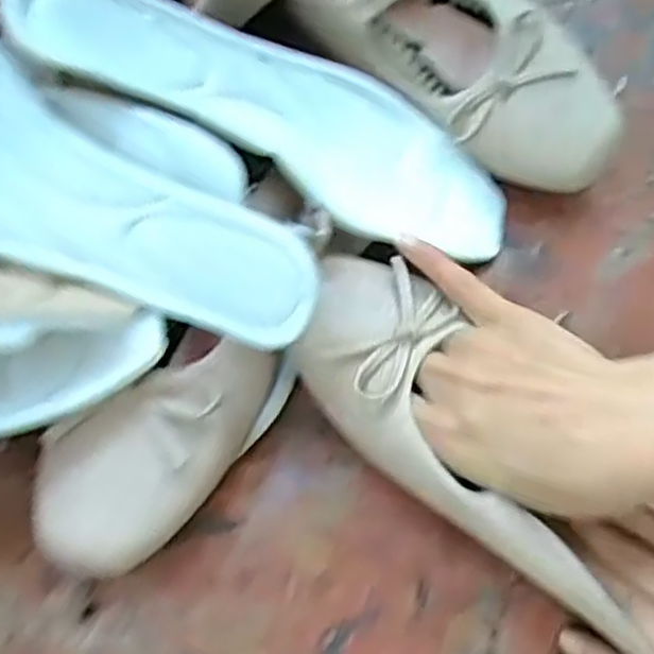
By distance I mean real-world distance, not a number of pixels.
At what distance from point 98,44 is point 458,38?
0.669ft

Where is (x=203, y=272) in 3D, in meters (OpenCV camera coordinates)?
(-0.050, -0.022, 0.329)

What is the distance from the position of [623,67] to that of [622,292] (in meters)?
0.144

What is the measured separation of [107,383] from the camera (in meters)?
0.318

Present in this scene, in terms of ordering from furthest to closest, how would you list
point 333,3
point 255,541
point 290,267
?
point 333,3 → point 255,541 → point 290,267

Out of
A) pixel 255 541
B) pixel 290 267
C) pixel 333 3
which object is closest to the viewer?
pixel 290 267

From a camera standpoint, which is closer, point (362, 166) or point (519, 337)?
point (519, 337)

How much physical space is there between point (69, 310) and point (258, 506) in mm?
123

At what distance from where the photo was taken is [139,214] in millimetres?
327

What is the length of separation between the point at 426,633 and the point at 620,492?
0.111 m

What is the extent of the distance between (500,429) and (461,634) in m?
0.098

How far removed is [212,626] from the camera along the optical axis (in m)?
0.351

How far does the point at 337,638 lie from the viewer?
0.350 metres

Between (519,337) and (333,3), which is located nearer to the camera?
(519,337)

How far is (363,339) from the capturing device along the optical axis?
0.348 m

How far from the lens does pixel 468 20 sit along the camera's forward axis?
43.7 cm

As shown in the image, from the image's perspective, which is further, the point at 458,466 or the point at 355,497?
the point at 355,497

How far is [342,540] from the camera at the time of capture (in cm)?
36.0

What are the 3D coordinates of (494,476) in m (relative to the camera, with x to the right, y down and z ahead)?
(0.066, 0.059, 0.317)

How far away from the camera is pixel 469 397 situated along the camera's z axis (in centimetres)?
32.4

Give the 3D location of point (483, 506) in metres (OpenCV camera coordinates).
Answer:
(0.062, 0.071, 0.317)

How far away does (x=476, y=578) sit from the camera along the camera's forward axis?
35.3cm

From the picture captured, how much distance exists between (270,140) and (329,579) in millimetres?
198
